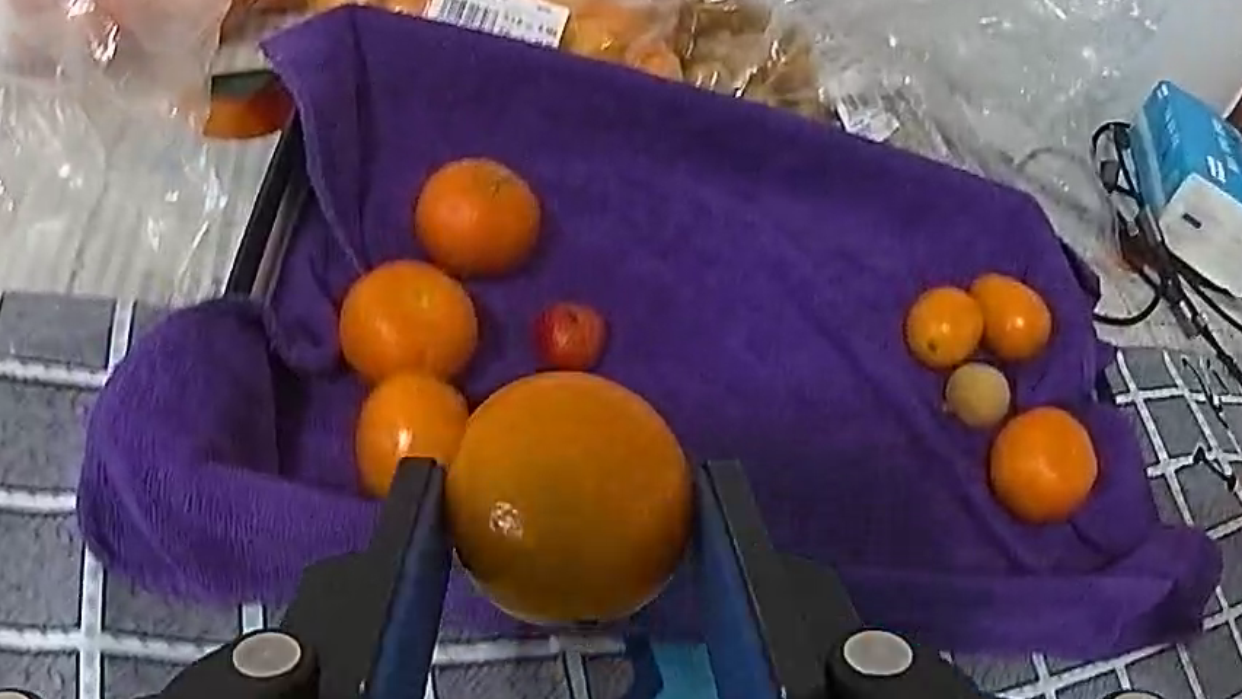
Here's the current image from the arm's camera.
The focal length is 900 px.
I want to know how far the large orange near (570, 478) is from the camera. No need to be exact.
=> 11cm.
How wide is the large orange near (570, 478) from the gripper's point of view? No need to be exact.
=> 3cm.
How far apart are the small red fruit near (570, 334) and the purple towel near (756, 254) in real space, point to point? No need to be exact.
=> 11cm.
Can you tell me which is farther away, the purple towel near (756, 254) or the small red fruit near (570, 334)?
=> The purple towel.
